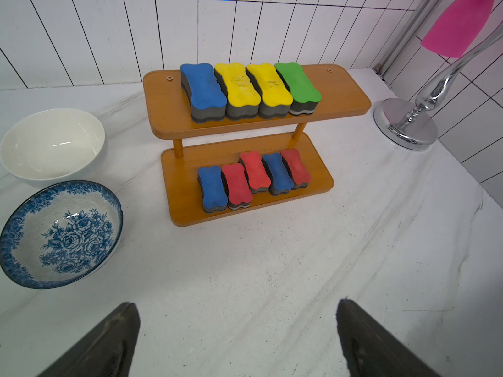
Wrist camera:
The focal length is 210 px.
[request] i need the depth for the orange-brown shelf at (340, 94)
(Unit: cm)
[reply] Close to 29.0 centimetres.
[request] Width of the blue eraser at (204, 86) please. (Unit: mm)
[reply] 37 millimetres
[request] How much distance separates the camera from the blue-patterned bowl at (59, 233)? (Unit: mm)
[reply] Looks like 270 millimetres.
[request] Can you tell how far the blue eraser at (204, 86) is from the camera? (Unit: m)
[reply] It's 0.222 metres away.
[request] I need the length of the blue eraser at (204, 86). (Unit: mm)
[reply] Somewhere around 68 millimetres.
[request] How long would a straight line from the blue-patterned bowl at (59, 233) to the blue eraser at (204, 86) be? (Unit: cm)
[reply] About 25.1 centimetres, straight-line.
